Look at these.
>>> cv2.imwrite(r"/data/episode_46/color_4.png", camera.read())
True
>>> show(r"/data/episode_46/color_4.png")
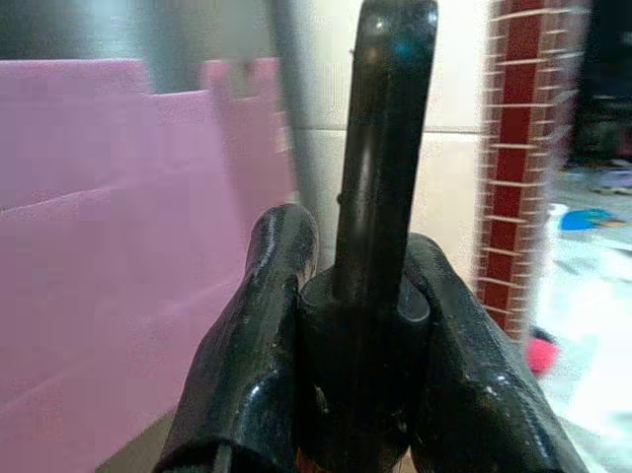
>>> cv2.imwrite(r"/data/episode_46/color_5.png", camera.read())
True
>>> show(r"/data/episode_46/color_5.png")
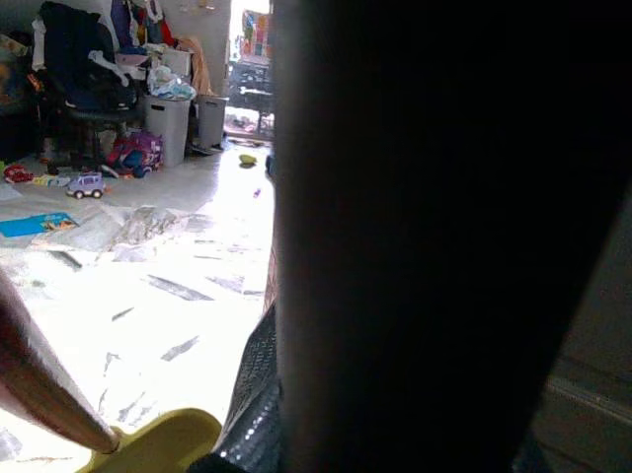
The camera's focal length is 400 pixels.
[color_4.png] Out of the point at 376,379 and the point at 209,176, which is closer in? point at 376,379
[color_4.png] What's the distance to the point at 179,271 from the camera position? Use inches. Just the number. 19.9
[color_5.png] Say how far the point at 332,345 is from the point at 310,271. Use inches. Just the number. 0.6
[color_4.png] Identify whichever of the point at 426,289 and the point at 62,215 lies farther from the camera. point at 62,215
